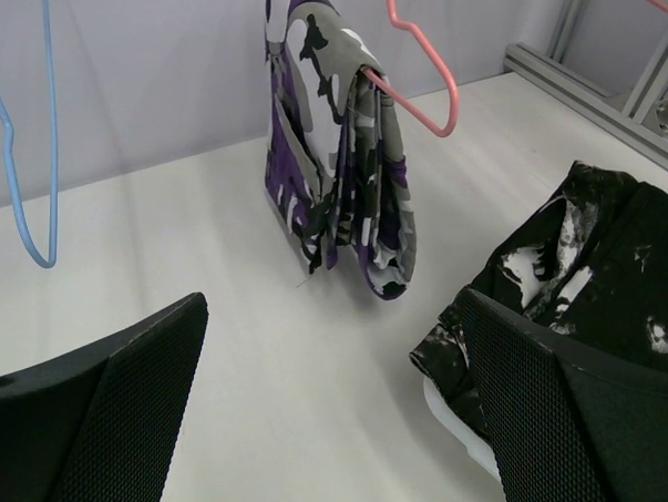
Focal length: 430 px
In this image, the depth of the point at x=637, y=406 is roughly 6.1 centimeters.
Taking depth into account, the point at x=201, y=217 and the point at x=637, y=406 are 62.8 centimeters apart.
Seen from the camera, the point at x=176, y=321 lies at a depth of 12.3 centimeters.
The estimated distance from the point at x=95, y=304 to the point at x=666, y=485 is 59.9 centimeters.
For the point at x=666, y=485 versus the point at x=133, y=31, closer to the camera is the point at x=666, y=485.
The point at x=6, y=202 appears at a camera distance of 68.0 centimeters.
